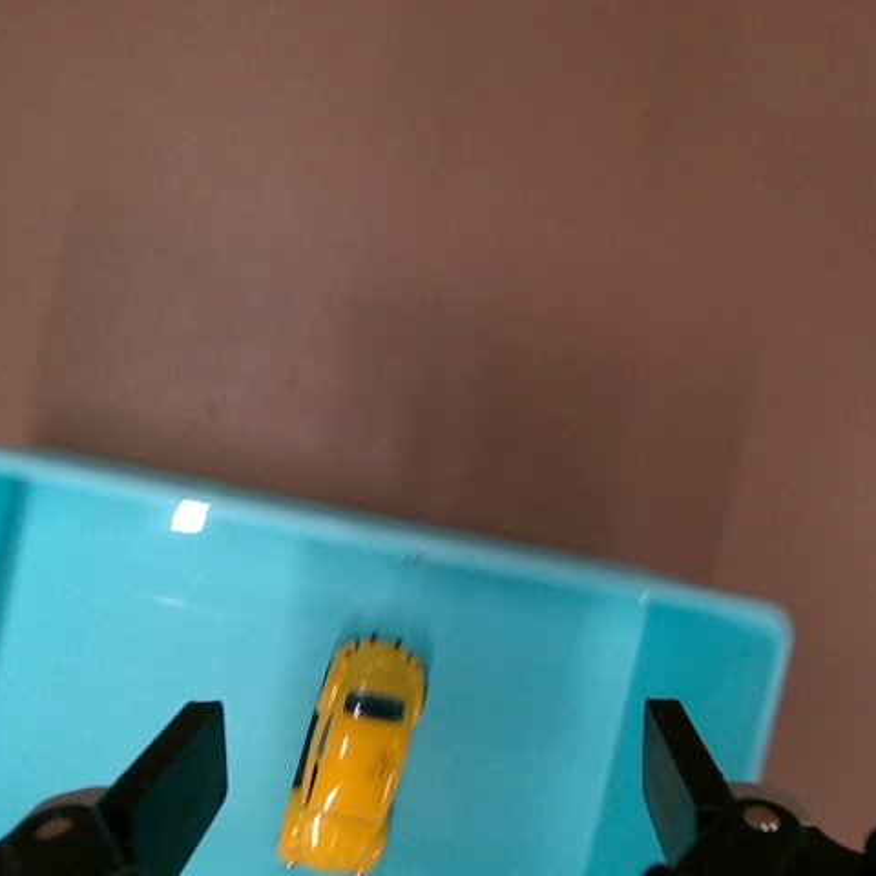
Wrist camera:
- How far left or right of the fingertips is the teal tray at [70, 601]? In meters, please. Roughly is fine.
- left 0.17 m
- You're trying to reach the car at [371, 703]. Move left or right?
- left
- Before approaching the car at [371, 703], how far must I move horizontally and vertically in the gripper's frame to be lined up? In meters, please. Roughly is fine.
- left 0.04 m, down 0.06 m
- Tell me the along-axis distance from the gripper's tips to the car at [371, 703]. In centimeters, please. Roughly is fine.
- approx. 13 cm
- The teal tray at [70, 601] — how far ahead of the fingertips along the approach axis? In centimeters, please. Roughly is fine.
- approx. 14 cm
